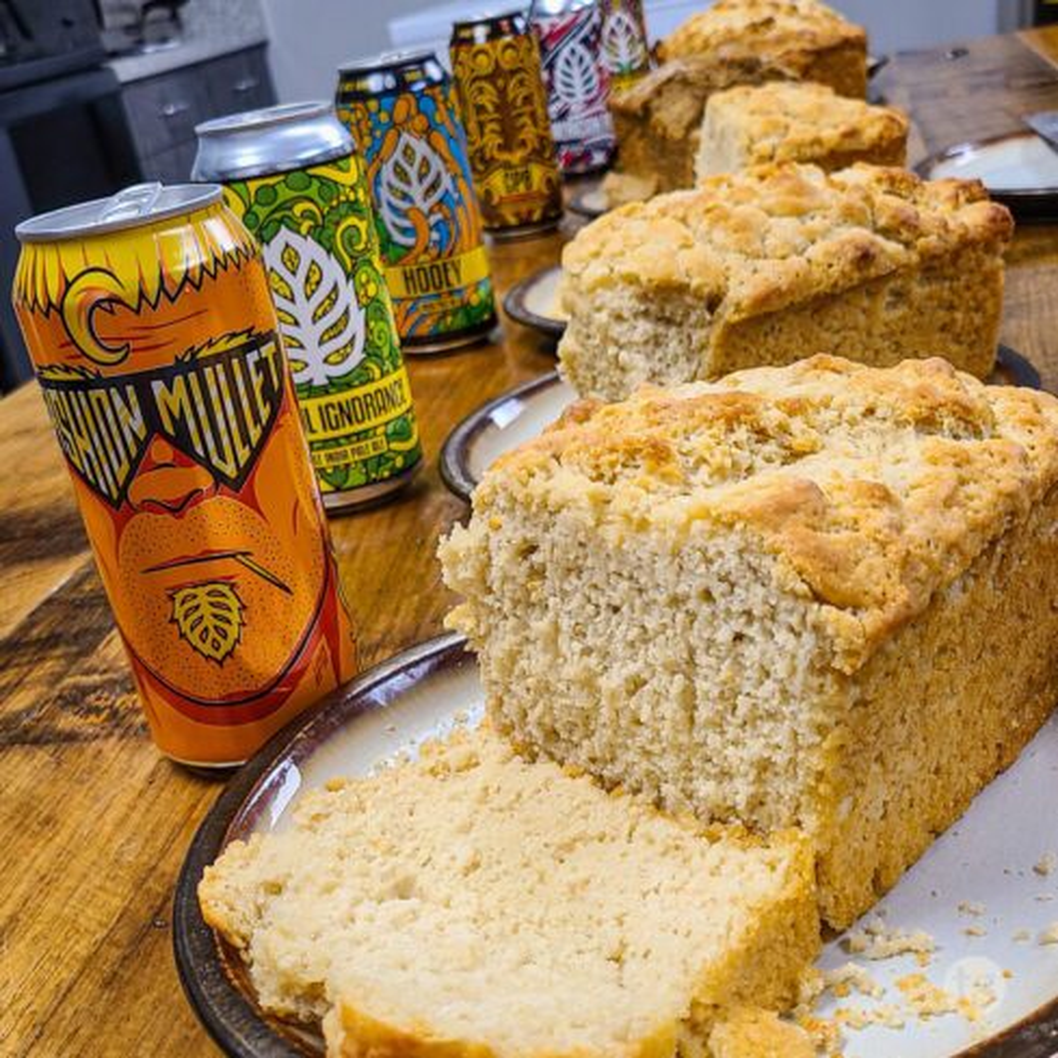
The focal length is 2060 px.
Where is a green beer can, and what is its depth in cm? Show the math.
Location: (323, 288)
Opposite edges: (271, 107), (384, 492)
Size in pixels = √((384 − 271)² + (492 − 107)²) = 401 px
Actual size ≈ 14.3 cm
Depth = focal length × actual size / size in pixels = 2060 × 14.3 / 401 = 73.5 cm
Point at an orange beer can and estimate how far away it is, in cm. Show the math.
Location: (187, 461)
Opposite edges: (113, 197), (260, 743)
Size in pixels = √((260 − 113)² + (743 − 197)²) = 565 px
Actual size ≈ 16.4 cm
Depth = focal length × actual size / size in pixels = 2060 × 16.4 / 565 = 59.8 cm
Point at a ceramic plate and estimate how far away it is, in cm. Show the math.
Location: (554, 399)
Opposite edges: (446, 442), (1026, 360)
Size in pixels = √((1026 − 446)² + (442 − 360)²) = 586 px
Actual size ≈ 22.9 cm
Depth = focal length × actual size / size in pixels = 2060 × 22.9 / 586 = 80.5 cm
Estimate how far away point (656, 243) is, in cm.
77.7
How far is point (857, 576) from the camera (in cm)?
53.8
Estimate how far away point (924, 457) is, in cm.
57.9
